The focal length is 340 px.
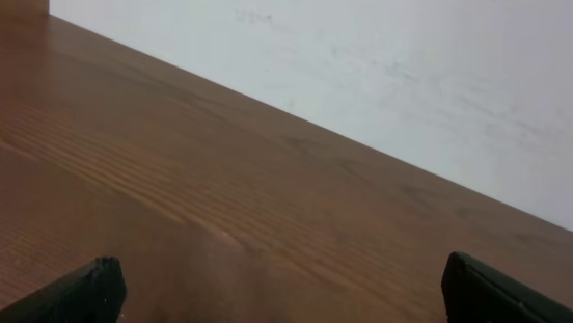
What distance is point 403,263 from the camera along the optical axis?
398 millimetres

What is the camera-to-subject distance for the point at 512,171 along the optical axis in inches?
23.84

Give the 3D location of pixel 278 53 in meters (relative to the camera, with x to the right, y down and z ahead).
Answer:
(-0.014, -0.187, 0.580)

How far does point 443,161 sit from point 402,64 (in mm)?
196

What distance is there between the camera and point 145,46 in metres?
0.617

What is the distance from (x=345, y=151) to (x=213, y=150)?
0.242m

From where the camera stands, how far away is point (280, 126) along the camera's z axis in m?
0.573

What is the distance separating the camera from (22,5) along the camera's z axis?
1.848ft

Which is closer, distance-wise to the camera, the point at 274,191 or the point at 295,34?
the point at 274,191

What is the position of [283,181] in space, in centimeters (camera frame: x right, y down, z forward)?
(-0.4, 2.6, 44.7)

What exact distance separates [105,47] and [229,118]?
0.900ft

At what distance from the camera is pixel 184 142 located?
0.434 metres

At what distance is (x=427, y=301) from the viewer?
361 mm

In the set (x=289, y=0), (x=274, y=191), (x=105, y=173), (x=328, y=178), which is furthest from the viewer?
(x=289, y=0)

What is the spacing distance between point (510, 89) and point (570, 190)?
0.226 meters

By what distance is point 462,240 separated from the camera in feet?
1.593

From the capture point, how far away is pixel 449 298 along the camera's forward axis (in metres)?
0.095

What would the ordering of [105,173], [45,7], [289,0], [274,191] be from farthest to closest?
[45,7], [289,0], [274,191], [105,173]

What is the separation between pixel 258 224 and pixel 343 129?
31.9 centimetres

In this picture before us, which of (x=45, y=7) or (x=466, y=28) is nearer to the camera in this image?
(x=466, y=28)

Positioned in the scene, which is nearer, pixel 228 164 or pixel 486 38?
pixel 228 164

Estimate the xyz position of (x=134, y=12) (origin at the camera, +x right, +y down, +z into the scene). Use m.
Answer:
(-0.276, -0.269, 0.592)

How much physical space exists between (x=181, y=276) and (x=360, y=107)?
431 millimetres
